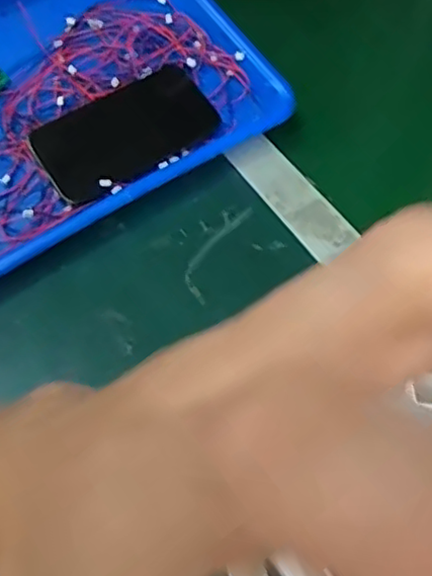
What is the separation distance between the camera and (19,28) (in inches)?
21.38

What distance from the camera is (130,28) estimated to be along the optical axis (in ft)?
1.767

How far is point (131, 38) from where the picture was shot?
0.539m

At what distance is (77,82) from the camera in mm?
521

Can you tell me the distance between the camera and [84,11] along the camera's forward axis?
1.814 ft

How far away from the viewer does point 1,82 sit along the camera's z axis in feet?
1.661
